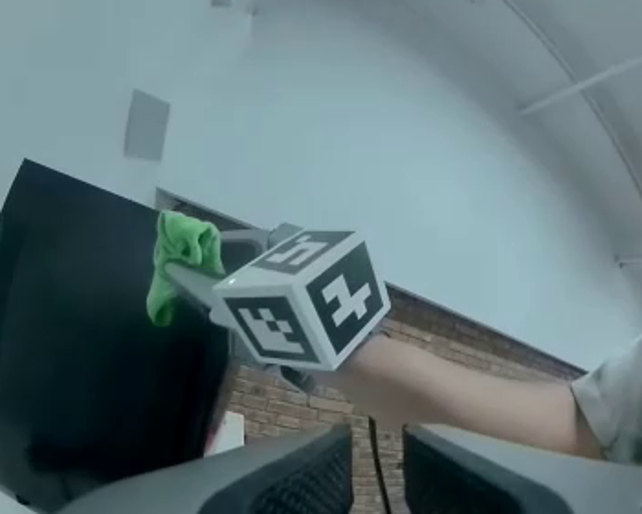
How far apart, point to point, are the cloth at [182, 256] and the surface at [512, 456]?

~0.28 metres.

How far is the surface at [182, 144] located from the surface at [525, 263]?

~2.08 metres.

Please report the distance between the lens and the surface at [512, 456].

~0.06 metres.

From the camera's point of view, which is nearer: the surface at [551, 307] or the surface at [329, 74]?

The surface at [329, 74].

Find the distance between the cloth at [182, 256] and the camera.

~0.25 metres.

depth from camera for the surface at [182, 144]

~1.05 metres.

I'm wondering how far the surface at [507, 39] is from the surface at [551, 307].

~2.03 metres.

